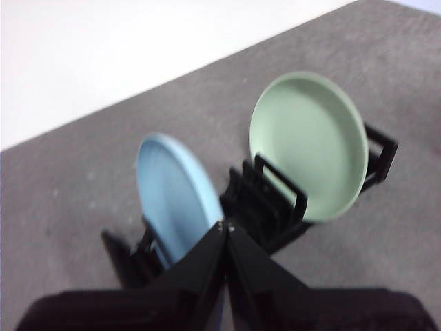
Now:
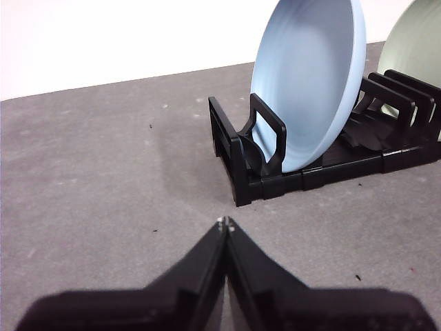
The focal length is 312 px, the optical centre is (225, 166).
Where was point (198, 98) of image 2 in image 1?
[89, 173]
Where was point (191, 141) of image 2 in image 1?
[94, 249]
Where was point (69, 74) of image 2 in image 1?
out of view
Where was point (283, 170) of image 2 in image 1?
hidden
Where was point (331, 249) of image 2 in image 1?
out of view
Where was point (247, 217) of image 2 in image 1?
out of view
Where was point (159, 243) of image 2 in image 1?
out of view
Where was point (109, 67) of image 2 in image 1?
out of view
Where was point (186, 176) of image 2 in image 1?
hidden
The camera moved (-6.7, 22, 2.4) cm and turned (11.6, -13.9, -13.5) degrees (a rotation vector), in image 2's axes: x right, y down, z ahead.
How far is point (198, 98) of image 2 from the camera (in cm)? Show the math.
Match in image 1: (89, 173)
Lens distortion: small
With the camera's turn undone = (89, 173) rotated by (-11.6, 13.9, 13.5) degrees = (165, 212)
Shift in y = 212 - 98 = 114 px
Pixels from centre = 212 - 166 = 46 px
Depth = (focal length * move down - pixels from centre * move ahead) / shift = (312 * 22 - 46 * 2.4) / 114 = (6864 - 110.4) / 114 = 6753.6 / 114 = 59.2 cm
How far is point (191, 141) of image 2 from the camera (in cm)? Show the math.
Match in image 1: (94, 249)
Lens distortion: small
With the camera's turn undone = (94, 249) rotated by (-11.6, 13.9, 13.5) degrees = (148, 287)
Shift in y = 287 - 141 = 146 px
Pixels from centre = 287 - 166 = 121 px
Depth = (focal length * move down - pixels from centre * move ahead) / shift = (312 * 22 - 121 * 2.4) / 146 = (6864 - 290.4) / 146 = 6573.6 / 146 = 45.0 cm
